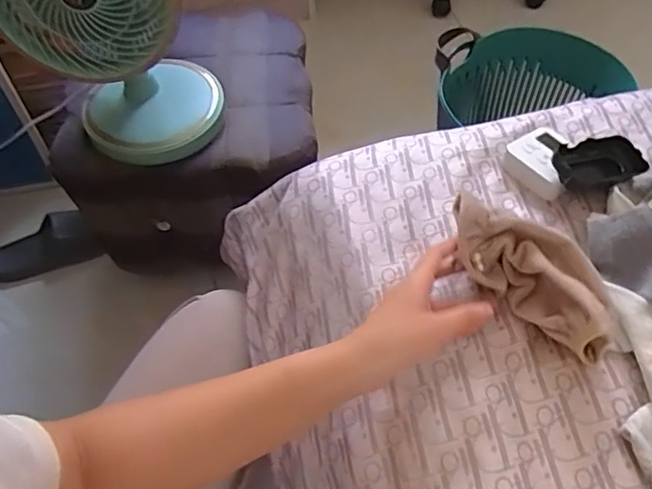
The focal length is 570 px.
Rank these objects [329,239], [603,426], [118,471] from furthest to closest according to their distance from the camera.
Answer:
1. [329,239]
2. [603,426]
3. [118,471]

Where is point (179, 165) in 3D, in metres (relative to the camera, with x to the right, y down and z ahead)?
(-0.221, -0.120, 0.867)

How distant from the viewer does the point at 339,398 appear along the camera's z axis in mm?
411

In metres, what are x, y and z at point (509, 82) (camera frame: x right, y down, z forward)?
(0.378, -0.334, 1.153)

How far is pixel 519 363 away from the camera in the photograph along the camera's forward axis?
1.585 feet

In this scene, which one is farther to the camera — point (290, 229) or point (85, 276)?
point (85, 276)

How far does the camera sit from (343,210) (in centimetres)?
59.1

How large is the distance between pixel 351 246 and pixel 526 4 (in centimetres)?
138.0

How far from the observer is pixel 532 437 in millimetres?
453

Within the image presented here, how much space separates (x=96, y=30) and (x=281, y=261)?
1.207ft

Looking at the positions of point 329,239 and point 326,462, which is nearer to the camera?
point 326,462

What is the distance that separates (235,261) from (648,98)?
21.49 inches

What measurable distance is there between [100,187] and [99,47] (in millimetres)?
243

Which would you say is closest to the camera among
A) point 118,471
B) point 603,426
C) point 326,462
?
point 118,471

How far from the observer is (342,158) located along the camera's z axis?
637mm

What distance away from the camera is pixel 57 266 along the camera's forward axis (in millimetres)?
1171

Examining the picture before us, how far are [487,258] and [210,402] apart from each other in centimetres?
26.1

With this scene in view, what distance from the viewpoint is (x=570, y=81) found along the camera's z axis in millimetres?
1156

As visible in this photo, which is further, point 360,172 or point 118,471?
point 360,172

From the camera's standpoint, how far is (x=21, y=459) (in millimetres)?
333

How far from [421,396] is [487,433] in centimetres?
6.0

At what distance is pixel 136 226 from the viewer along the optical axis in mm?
970

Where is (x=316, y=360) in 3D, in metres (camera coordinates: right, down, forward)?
(-0.007, 0.085, 0.416)
